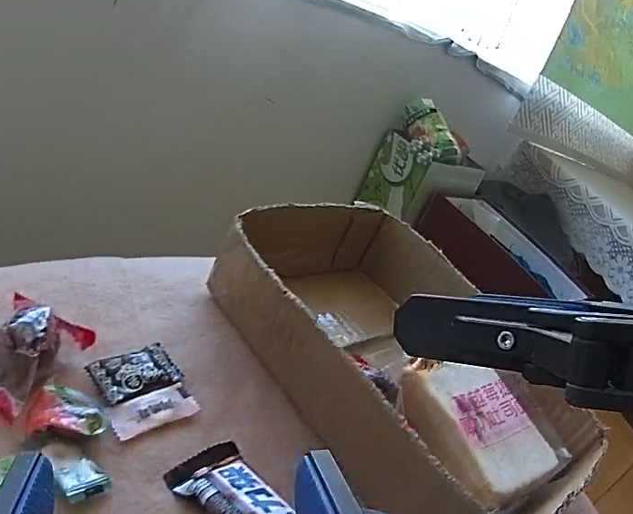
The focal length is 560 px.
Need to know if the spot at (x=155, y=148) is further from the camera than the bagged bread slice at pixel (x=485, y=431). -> Yes.
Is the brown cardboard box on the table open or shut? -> The cardboard box is open at the top.
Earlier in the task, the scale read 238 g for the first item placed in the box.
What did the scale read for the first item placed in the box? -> 238 g
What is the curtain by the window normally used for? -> It is used to cover the window and block light or give privacy.
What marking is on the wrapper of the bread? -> Pink printed characters
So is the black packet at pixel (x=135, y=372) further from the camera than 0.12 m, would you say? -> Yes.
